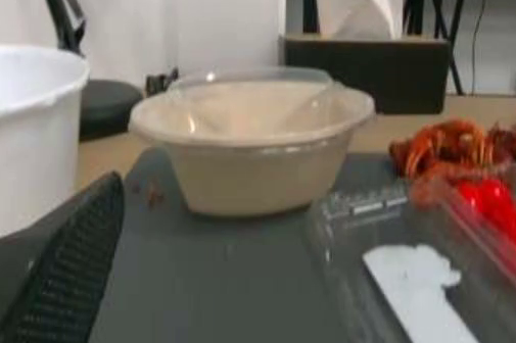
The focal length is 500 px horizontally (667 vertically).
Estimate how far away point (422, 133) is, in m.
0.493
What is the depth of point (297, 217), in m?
0.414
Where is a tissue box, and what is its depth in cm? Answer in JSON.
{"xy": [404, 72], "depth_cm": 67.8}
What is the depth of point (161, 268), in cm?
34.6
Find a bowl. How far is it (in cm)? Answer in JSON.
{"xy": [264, 146], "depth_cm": 36.4}
